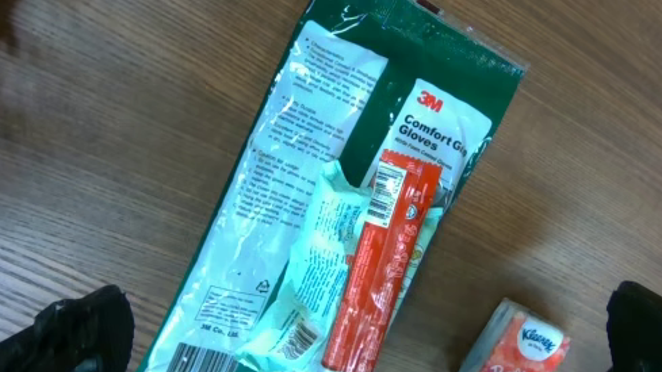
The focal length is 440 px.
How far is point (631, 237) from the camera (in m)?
0.336
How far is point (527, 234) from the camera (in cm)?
31.2
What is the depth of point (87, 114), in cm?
23.2
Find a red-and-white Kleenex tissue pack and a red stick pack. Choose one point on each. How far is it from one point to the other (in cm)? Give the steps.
Red-and-white Kleenex tissue pack: pixel (519, 351), depth ≈ 29.2 cm
Red stick pack: pixel (408, 176), depth ≈ 23.0 cm
Difference in the image plane ≈ 14.3 cm
Depth difference = 29.2 − 23.0 = 6.2 cm
Total distance = √(difference in the image plane² + depth difference²) = √(14.3² + 6.2²) = 15.6 cm
